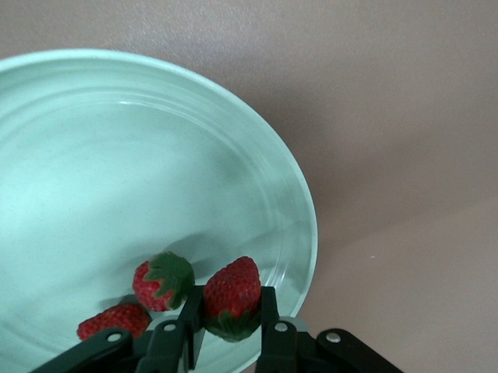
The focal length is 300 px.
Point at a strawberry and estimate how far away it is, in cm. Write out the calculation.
Position in the image: (232, 291)
Edges: (231, 263), (231, 341)
Size in pixels = 341 - 263 = 78 px
Real size ~ 3.6 cm
Depth = focal length * real size / size in pixels = 300 * 3.6 / 78 = 13.8 cm
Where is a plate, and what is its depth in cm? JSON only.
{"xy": [132, 158], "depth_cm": 15.1}
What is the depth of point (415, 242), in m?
0.206
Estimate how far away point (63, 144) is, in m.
0.143
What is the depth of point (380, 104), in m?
0.167
